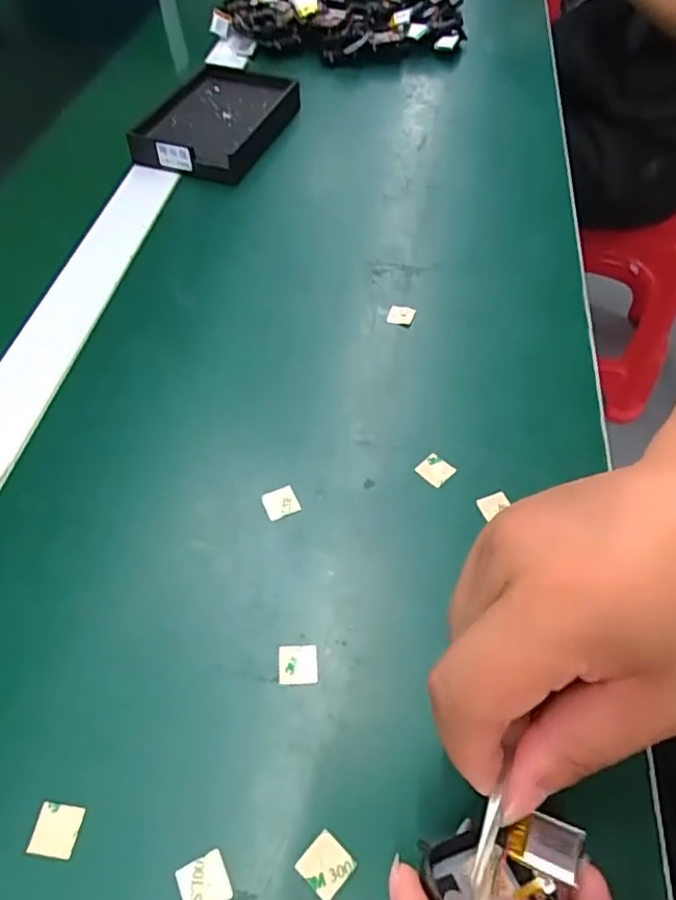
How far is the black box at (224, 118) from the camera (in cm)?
49.7
